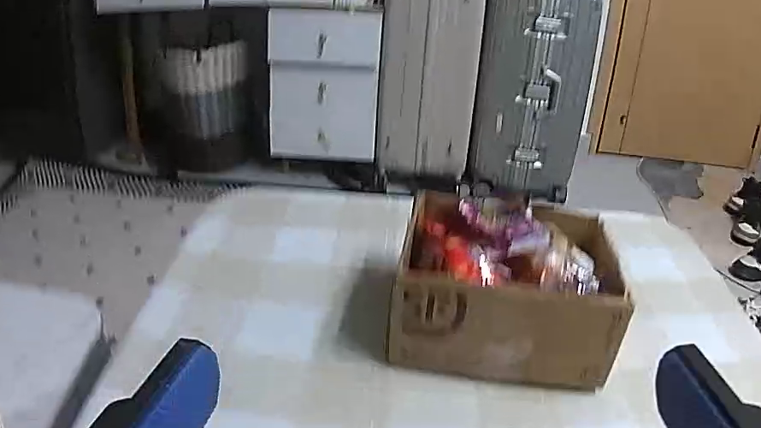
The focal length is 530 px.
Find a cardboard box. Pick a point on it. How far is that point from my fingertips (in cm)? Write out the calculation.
Where the fingertips would meet: pixel (437, 331), depth ≈ 13.1 cm
Cardboard box: pixel (496, 333), depth ≈ 51.4 cm
Forward = object depth - fingertip depth = 51.4 - 13.1 = 38.3 cm
Right of the fingertips ≈ 5.8 cm
Down from the fingertips ≈ 10.5 cm
Straight-line distance = √(forward² + right² + down²) = √(38.3² + 5.8² + 10.5²) = 40.1 cm
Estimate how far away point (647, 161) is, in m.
2.586
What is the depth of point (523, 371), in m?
0.521
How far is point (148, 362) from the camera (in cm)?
47.9
